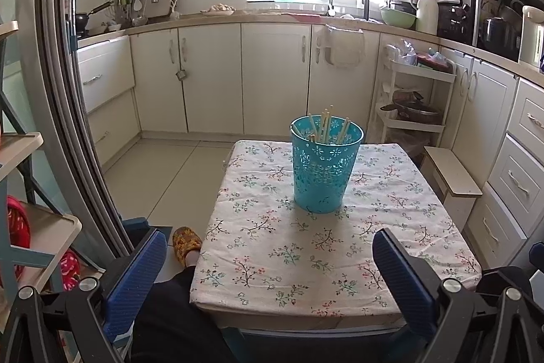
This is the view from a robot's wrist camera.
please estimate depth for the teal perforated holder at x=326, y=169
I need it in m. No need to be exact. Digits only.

0.43

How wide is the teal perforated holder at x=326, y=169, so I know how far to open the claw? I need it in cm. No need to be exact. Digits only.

12

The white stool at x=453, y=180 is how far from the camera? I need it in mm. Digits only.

844

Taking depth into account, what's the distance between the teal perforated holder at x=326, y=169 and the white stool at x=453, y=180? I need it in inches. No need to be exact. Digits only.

31

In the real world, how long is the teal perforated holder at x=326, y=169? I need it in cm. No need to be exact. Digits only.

19

